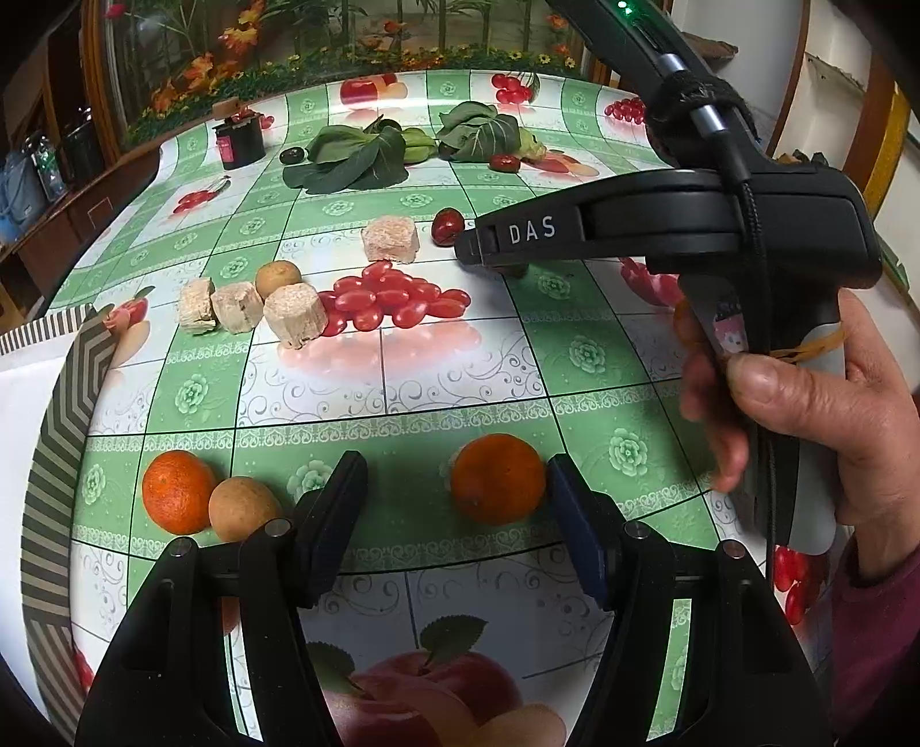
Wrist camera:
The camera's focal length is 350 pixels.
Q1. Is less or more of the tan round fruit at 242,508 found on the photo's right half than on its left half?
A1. Less.

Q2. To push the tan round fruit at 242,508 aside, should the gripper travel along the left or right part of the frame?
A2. Left.

